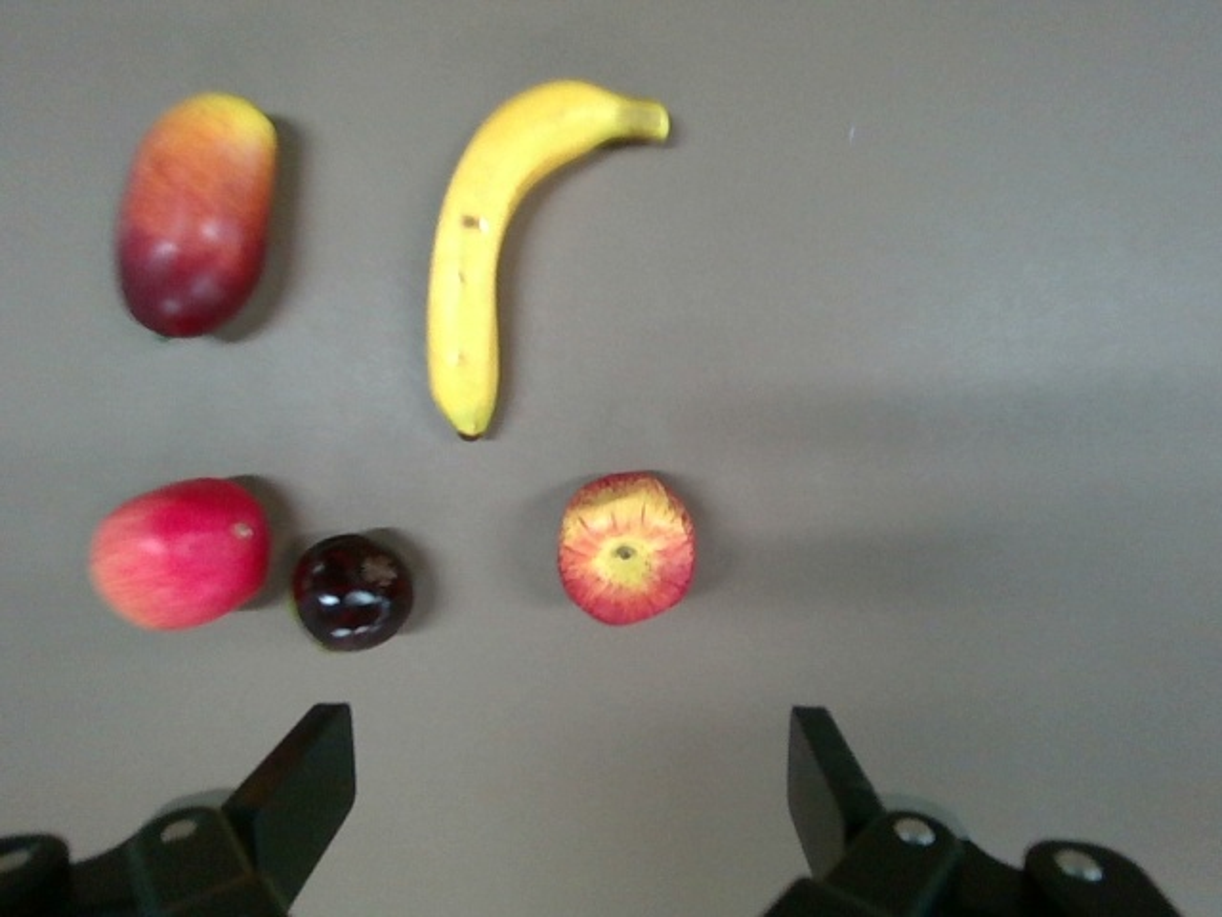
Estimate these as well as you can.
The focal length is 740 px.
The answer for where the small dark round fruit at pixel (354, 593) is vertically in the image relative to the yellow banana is down.
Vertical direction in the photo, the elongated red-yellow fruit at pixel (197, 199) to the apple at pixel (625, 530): down.
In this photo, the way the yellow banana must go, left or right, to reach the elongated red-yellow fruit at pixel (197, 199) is left.
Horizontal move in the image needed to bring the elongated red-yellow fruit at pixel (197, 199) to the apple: right.
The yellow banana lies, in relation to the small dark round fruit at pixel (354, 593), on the right side of it in the image.
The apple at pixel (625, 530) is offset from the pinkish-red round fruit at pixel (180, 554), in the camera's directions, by 0.211 m right, 0.013 m up and 0.008 m back.
